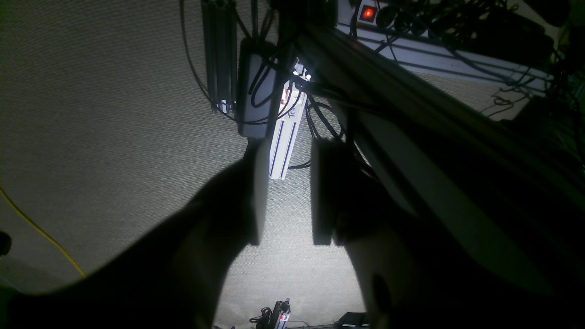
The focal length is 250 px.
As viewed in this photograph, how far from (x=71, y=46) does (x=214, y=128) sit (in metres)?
0.313

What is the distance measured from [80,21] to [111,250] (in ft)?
2.286

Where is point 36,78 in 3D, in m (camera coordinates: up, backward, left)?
(0.185, -0.509, 0.546)

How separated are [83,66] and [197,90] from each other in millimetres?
225

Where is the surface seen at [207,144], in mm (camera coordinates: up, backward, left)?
(58, -644, 234)

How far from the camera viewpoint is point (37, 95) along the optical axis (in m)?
0.527

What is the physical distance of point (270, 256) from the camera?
974 millimetres

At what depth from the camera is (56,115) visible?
1.821 feet

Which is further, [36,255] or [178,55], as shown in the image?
[36,255]

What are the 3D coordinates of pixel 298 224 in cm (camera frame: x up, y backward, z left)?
(-20.3, -88.4, -0.3)

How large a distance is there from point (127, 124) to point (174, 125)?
0.106m

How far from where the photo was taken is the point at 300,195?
2.658 ft

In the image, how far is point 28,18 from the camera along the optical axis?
1.482 ft

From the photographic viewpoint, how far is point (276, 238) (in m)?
0.916

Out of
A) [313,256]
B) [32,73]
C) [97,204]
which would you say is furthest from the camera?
[313,256]

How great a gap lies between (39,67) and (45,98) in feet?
0.219

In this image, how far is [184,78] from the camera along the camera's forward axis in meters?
0.543

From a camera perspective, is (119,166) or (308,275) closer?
(119,166)

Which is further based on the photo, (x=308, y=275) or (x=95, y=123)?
(x=308, y=275)

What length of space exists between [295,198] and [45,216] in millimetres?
734

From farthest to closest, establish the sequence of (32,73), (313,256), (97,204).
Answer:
(313,256), (97,204), (32,73)

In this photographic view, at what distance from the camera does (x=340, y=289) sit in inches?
46.75

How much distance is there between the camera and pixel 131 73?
524 millimetres
